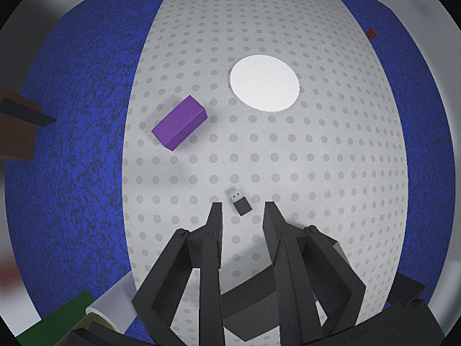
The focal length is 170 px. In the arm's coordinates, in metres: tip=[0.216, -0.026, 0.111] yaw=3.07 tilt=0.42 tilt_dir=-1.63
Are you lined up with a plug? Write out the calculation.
Plug: at (240, 202)
Spot straight below the gripper: (238, 204)
Gap right in the image ≈ 0.002 m
Gap up in the image ≈ 0.001 m
Image right, in the arm's axes = (cos(yaw), sin(yaw)) = (cos(3.07), sin(3.07)) = (-0.997, 0.072)
Image up, in the arm's axes = (-sin(yaw), cos(yaw)) = (-0.072, -0.997)
Move = gap right * image right + gap up * image up = 0.002 * (-0.997, 0.072) + 0.001 * (-0.072, -0.997) = (-0.002, -0.001) m
Goal = tip + move = (0.216, -0.026) + (-0.002, -0.001) = (0.214, -0.027) m
Distance to move = sqrt((-0.002)^2 + (-0.001)^2) = 0.002 m
Lined up (within 0.02 m)? 0.002 < 0.02, so yes
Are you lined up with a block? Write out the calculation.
Block: at (180, 123)
Spot straight below the gripper: (238, 204)
Gap right in the image ≈ -0.063 m
Gap up in the image ≈ 0.087 m
Image right, in the arm's axes = (cos(yaw), sin(yaw)) = (cos(3.07), sin(3.07)) = (-0.997, 0.072)
Image up, in the arm's axes = (-sin(yaw), cos(yaw)) = (-0.072, -0.997)
Move = gap right * image right + gap up * image up = -0.063 * (-0.997, 0.072) + 0.087 * (-0.072, -0.997) = (0.057, -0.091) m
Goal = tip + move = (0.216, -0.026) + (0.057, -0.091) = (0.273, -0.117) m
Distance to move = sqrt(0.057^2 + (-0.091)^2) = 0.107 m
Lined up (within 0.02 m)? 0.107 >= 0.02, so no
